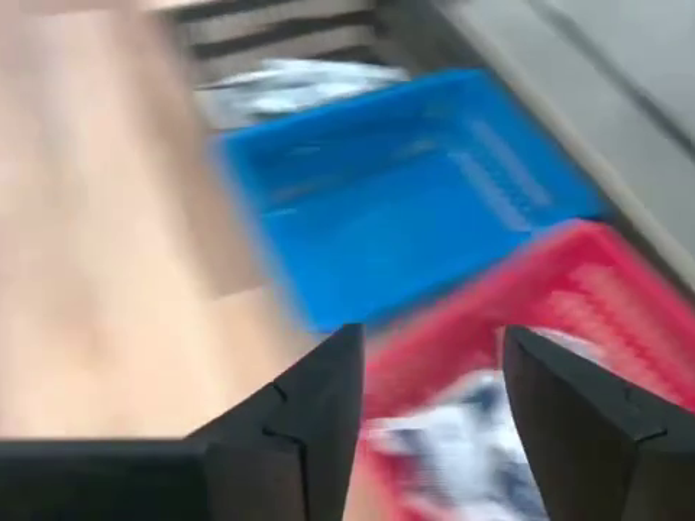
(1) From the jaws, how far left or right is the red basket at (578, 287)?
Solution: It comes to 8.6 cm to the right.
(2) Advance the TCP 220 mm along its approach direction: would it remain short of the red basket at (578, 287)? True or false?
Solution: false
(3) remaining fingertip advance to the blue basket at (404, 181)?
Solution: It's 20.0 cm.
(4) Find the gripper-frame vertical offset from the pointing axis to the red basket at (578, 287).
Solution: It's 4.1 cm down in the gripper's frame.
